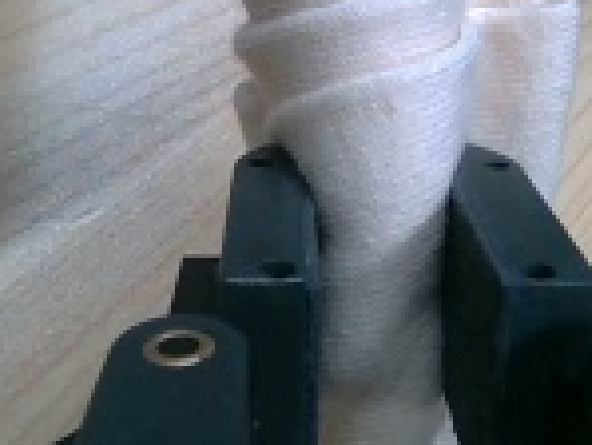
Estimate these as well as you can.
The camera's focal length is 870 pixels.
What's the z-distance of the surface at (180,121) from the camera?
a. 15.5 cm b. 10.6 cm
a
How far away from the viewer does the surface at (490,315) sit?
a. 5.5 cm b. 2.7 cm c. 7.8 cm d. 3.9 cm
c
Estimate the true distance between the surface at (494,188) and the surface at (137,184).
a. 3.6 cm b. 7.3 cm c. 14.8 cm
b
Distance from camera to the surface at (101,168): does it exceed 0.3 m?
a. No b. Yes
a
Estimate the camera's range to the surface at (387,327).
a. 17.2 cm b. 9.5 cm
b
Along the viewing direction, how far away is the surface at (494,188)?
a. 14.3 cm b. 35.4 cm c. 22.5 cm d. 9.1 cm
d
